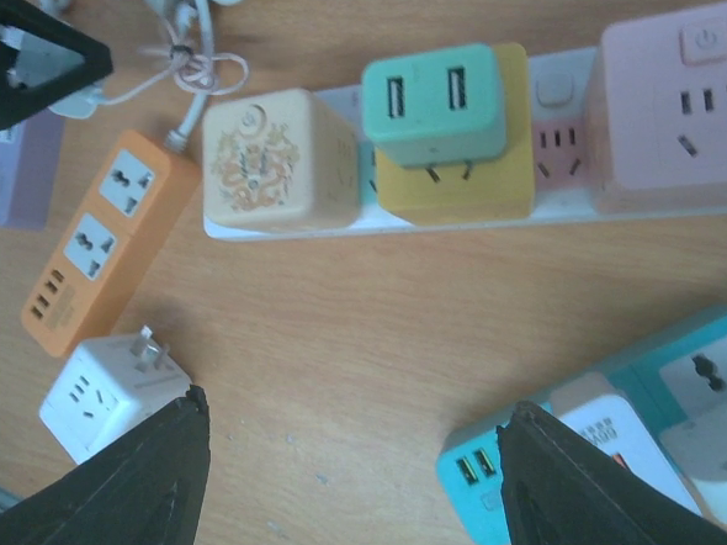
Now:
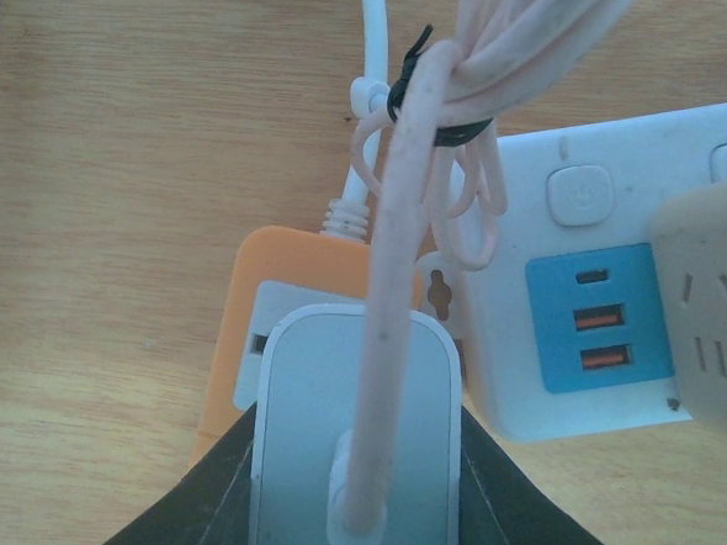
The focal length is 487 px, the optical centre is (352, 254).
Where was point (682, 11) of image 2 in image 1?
[351, 45]
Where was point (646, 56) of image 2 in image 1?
[331, 68]
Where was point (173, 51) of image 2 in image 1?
[137, 67]
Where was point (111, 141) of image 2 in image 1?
[111, 108]
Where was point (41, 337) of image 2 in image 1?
[78, 192]
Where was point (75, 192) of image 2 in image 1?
[96, 130]
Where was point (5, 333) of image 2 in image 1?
[66, 190]
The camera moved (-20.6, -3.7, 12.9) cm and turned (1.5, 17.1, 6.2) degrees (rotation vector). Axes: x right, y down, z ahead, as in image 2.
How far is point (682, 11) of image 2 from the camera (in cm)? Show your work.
Same point in image 1: (351, 45)
Lens distortion: small
Without the rotation = (351, 45) rotated by (-1.5, -17.1, -6.2) degrees = (179, 59)
Shift in x = 179 - 682 = -503 px
Pixels from centre = 179 - 352 = -173 px
Depth = (focal length × move right - pixels from centre × move ahead) / shift = (487 × (-20.6) - (-173) × 12.9) / (-503) = (-10032.2 - (-2231.7)) / (-503) = -7800.5 / (-503) = 15.5 cm
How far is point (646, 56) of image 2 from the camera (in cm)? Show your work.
Same point in image 1: (331, 68)
Lens distortion: small
Without the rotation = (331, 68) rotated by (-1.5, -17.1, -6.2) degrees = (159, 82)
Shift in x = 159 - 646 = -487 px
Pixels from centre = 159 - 352 = -193 px
Depth = (focal length × move right - pixels from centre × move ahead) / shift = (487 × (-20.6) - (-193) × 12.9) / (-487) = (-10032.2 - (-2489.7)) / (-487) = -7542.5 / (-487) = 15.5 cm
